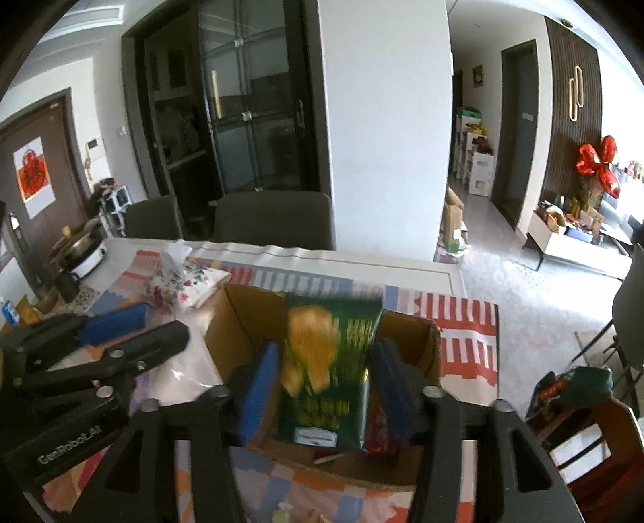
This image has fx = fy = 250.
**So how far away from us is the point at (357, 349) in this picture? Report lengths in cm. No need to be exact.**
11 centimetres

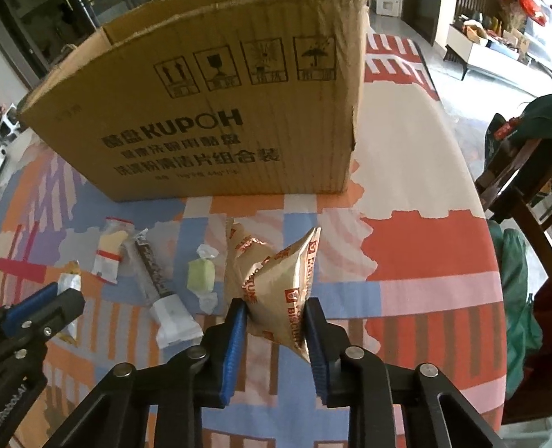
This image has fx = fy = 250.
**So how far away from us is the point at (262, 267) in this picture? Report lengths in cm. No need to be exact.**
11 centimetres

